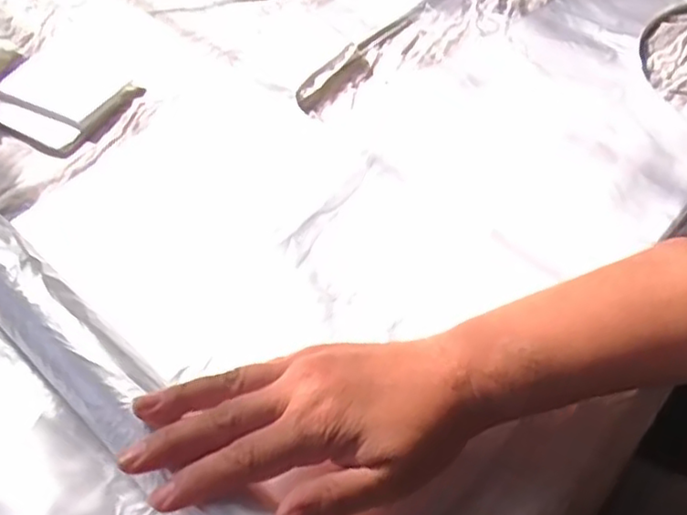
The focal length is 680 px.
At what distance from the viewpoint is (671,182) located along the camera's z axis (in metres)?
0.432

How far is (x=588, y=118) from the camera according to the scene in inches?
18.26

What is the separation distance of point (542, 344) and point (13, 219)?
335 millimetres

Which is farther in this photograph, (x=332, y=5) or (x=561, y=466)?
(x=332, y=5)

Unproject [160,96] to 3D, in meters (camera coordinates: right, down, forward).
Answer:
(-0.135, -0.119, 0.499)

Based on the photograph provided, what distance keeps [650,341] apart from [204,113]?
34.0cm

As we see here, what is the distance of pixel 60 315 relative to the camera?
34.1 cm

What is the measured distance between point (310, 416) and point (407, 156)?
0.787 feet

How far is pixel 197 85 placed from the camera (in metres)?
0.509

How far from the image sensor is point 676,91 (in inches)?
19.40

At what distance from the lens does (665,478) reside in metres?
0.437

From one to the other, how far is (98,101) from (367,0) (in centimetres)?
23.3

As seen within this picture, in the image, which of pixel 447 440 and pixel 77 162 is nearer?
pixel 447 440

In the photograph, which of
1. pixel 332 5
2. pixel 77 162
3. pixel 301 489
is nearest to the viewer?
pixel 301 489

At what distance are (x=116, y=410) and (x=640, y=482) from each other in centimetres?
32.4

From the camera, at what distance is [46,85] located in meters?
0.511

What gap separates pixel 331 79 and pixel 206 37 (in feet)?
0.387

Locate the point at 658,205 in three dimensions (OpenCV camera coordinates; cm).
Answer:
(19.4, -3.2, 42.4)

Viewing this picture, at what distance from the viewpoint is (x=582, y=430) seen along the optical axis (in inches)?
13.36

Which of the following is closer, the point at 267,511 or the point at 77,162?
the point at 267,511

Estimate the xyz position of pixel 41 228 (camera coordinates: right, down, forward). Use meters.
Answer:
(-0.194, -0.019, 0.431)

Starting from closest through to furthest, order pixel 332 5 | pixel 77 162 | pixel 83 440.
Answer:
pixel 83 440
pixel 77 162
pixel 332 5

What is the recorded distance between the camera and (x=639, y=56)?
0.504 meters
